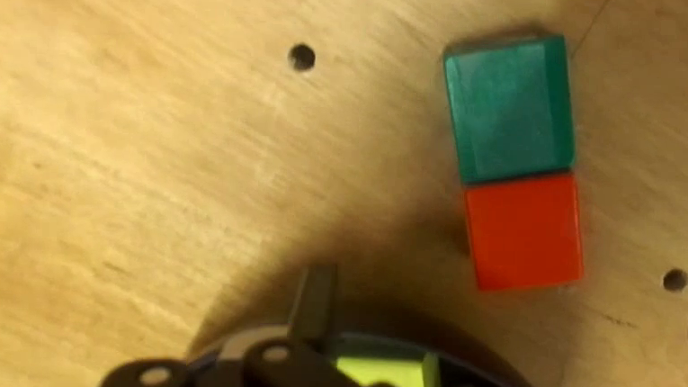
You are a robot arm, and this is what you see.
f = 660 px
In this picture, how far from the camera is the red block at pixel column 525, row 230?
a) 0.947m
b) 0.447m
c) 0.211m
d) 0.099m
c
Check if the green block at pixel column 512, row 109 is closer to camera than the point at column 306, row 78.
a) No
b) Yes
b
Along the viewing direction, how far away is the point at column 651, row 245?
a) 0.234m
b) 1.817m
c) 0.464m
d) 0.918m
a
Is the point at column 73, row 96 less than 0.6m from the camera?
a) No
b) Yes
b
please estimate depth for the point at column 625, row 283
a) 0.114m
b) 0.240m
b
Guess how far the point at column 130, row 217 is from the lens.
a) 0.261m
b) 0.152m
a
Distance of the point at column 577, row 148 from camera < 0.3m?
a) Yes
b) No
a
